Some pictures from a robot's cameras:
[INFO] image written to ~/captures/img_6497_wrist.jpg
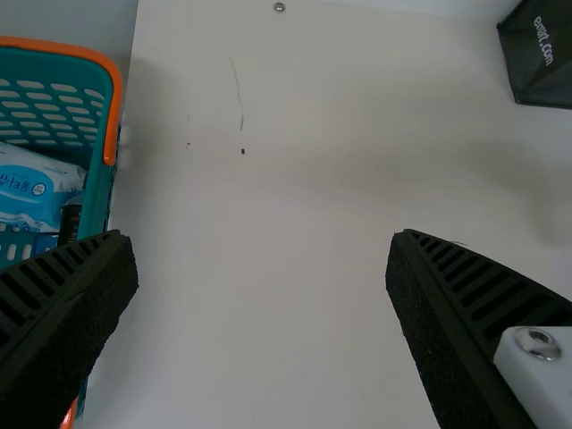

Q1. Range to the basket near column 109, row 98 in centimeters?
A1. 30.7cm

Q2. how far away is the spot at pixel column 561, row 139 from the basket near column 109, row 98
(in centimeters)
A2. 52.7cm

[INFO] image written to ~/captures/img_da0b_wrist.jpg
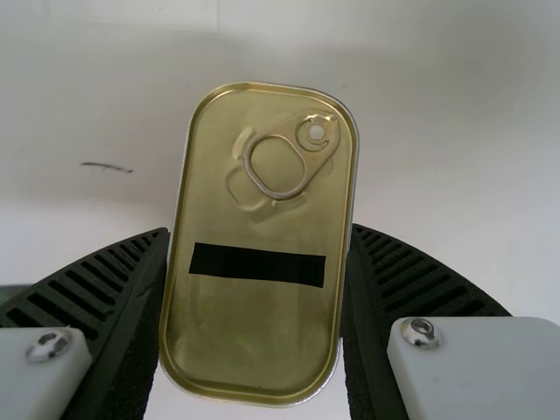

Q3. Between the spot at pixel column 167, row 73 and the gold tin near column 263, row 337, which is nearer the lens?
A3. the gold tin near column 263, row 337

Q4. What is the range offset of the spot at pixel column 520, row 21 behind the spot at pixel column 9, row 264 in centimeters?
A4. 5.3cm

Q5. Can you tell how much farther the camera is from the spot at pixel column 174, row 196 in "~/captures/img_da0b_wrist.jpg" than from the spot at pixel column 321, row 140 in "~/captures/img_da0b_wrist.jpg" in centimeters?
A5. 5.0cm

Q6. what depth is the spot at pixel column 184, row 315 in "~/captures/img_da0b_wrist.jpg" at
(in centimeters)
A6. 11.0cm

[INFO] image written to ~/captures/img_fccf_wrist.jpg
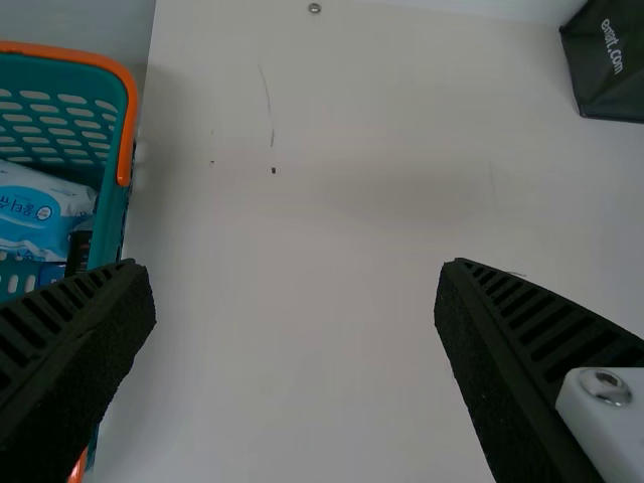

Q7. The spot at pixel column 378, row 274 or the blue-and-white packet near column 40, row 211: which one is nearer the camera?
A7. the spot at pixel column 378, row 274

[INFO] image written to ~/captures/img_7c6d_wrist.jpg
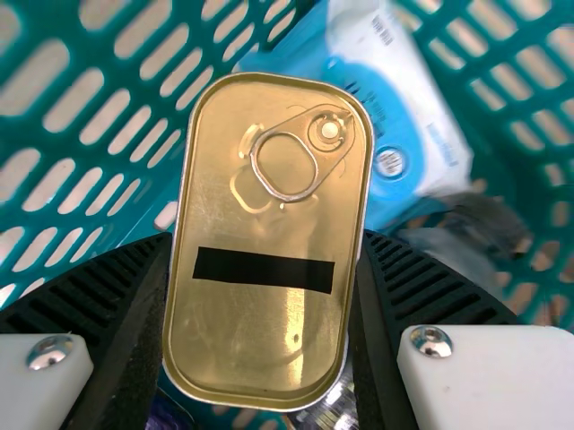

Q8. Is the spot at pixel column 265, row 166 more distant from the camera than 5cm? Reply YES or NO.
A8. YES

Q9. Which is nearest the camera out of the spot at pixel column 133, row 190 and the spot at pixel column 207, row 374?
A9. the spot at pixel column 207, row 374

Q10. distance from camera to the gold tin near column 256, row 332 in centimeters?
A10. 11.1cm

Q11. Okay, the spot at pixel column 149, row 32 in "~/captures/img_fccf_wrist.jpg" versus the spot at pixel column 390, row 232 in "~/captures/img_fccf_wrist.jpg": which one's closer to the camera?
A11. the spot at pixel column 390, row 232 in "~/captures/img_fccf_wrist.jpg"

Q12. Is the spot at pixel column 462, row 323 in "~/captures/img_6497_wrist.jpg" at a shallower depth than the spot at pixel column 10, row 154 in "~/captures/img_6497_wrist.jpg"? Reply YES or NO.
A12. YES

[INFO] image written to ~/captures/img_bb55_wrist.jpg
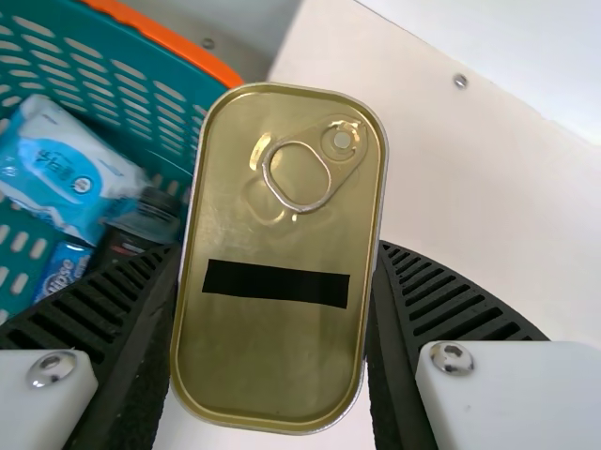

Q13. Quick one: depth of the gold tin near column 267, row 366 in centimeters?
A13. 10.9cm

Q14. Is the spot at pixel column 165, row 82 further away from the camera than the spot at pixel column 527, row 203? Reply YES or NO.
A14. NO

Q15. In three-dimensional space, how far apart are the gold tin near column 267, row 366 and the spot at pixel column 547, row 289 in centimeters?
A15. 35.7cm

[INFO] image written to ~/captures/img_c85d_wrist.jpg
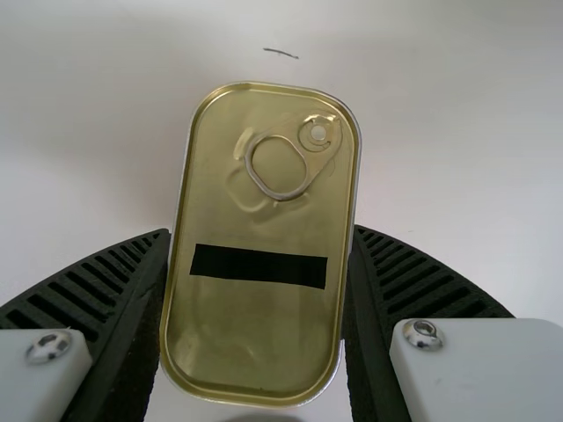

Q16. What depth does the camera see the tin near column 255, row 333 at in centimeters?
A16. 11.0cm

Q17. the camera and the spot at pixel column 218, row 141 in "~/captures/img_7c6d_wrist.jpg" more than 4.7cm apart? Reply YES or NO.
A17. YES

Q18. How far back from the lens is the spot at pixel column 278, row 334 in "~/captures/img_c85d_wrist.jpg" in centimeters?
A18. 11.0cm

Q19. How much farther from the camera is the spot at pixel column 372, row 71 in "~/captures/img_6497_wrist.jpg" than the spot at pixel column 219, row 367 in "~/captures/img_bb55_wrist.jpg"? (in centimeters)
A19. 32.6cm

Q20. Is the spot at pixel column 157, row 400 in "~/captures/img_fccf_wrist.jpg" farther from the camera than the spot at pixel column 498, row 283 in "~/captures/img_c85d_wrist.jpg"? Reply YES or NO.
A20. YES

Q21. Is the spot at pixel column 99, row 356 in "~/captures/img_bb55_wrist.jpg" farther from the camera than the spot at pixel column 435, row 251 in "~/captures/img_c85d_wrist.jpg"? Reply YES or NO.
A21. NO

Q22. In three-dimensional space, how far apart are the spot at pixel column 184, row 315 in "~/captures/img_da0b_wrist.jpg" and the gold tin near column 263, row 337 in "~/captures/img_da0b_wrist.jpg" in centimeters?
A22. 2.7cm

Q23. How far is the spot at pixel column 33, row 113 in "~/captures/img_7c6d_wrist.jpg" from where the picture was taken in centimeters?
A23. 10.4cm

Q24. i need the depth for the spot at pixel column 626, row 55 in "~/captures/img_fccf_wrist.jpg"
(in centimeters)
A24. 40.1cm

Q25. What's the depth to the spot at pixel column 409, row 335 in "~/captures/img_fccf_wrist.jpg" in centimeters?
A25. 34.9cm

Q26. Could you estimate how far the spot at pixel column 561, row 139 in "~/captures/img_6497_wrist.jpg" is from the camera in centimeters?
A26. 44.2cm

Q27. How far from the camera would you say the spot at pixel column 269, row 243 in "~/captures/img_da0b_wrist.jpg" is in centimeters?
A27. 11.3cm

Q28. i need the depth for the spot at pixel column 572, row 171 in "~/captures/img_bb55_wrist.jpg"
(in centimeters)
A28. 38.7cm

